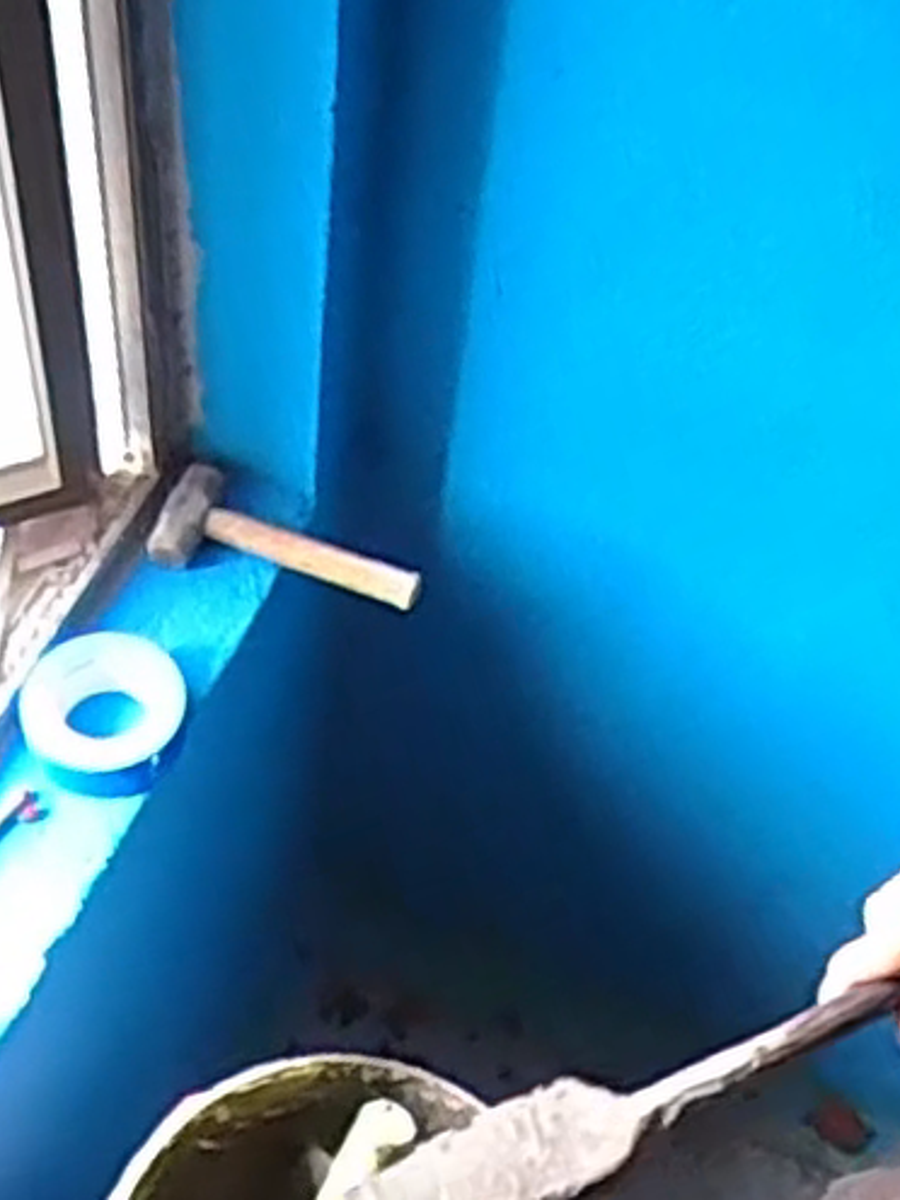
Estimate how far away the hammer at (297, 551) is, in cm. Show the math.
Edge pixels: (155, 522), (420, 576)
Real span across the view ≈ 24.5 cm
Apparent span = √((420 − 155)² + (576 − 522)²) = 270 px
Focal length ≈ 1460 px
Depth = focal length × real span ÷ apparent span = 1460 × 24.5 ÷ 270 = 132.5 cm
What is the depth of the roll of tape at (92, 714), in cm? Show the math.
Edge pixels: (16, 712), (188, 712)
Real span across the view ≈ 14.0 cm
Apparent span = 188 − 16 = 172 px
Depth = focal length × real span ÷ apparent span = 1460 × 14.0 ÷ 172 = 118.8 cm
